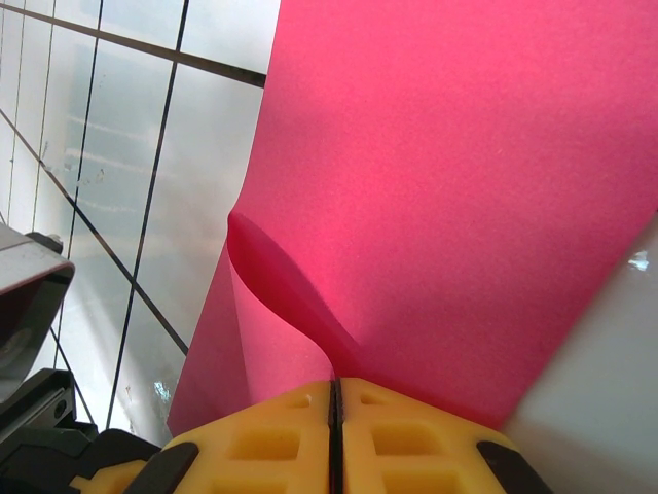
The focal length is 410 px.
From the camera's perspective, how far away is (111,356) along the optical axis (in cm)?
20.8

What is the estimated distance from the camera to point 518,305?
7.0 centimetres

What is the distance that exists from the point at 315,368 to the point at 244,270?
3.9cm

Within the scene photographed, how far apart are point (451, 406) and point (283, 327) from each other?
49 mm

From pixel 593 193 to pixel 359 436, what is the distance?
5.3 cm

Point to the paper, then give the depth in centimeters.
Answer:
[452,175], 7.7 centimeters

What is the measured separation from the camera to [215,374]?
0.137m

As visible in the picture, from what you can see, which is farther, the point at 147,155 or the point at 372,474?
the point at 147,155

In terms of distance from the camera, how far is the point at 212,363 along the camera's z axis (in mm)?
138

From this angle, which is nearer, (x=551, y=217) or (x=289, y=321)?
(x=551, y=217)

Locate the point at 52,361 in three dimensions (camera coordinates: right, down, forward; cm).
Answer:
(-19.8, 7.9, 28.8)

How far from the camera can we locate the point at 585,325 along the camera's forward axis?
64 mm

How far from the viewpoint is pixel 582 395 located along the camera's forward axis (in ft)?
0.213

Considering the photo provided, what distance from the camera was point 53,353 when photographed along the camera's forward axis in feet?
0.938

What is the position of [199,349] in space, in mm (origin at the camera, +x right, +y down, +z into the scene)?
(-46, 35, 145)

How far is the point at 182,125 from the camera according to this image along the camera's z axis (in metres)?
0.154

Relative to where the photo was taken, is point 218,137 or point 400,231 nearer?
point 400,231
